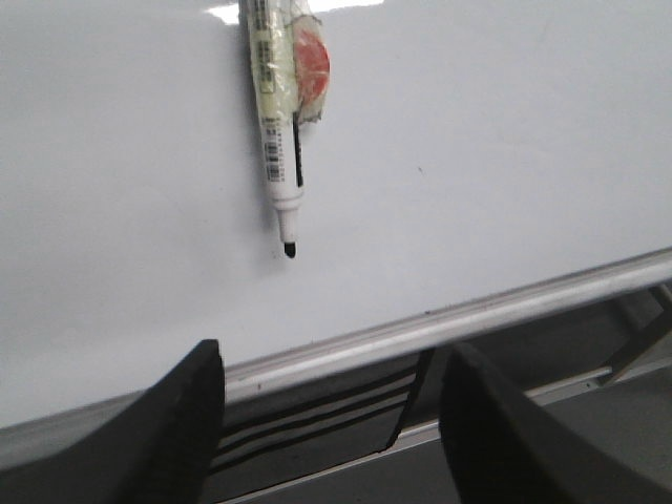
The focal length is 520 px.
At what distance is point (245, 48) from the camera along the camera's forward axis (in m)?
0.201

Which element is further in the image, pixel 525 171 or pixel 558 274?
pixel 558 274

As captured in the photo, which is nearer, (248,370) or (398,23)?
(398,23)

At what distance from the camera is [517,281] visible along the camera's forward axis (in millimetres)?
273

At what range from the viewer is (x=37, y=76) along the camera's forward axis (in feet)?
0.607

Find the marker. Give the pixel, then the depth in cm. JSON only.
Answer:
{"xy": [278, 126], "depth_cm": 18.9}

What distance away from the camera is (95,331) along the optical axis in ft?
0.722

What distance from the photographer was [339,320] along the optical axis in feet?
0.825

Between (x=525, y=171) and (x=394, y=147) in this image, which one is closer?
(x=394, y=147)

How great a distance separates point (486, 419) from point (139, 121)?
0.167 meters

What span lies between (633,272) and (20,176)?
0.300 meters

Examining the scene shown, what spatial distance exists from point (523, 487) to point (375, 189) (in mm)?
169

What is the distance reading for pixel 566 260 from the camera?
0.277 m

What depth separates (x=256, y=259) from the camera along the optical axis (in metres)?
0.230

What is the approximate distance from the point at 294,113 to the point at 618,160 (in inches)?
6.86

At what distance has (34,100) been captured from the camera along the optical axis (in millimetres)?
187

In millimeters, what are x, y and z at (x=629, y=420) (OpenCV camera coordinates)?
(616, 398, 1099)

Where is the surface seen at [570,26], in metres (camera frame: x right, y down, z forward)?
(0.105, -0.091, 0.234)
